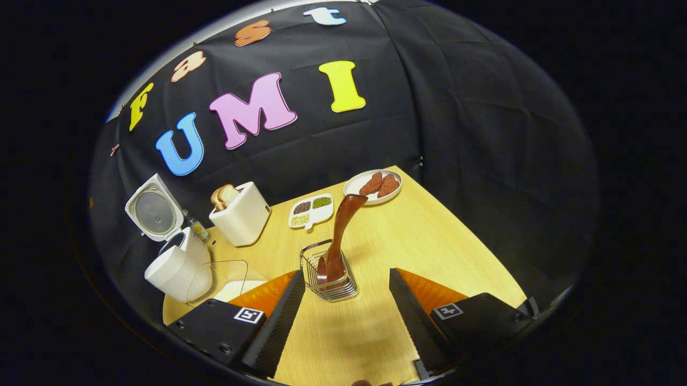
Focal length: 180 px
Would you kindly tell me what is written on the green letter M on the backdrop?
The letter M is actually pink or purple, and no writing is visible on it.
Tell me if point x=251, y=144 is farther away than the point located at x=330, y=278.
yep
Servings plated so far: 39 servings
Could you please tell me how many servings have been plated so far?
39 servings.
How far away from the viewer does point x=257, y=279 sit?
approximately 36.0 cm
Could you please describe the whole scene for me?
A light wooden table stands in front of black fabric decorated with colourful letters. On it are some kitchen items, including an open white appliance, a sectioned white dish, a plate of reddish-brown food and a wire basket with a brown utensil in it. Two gripper jaws with orange parts reach in from the bottom of the view.
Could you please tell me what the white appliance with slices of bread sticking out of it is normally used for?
Toasting bread.
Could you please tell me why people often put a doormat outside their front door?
It lets people wipe their shoes so that less dirt gets into the home.
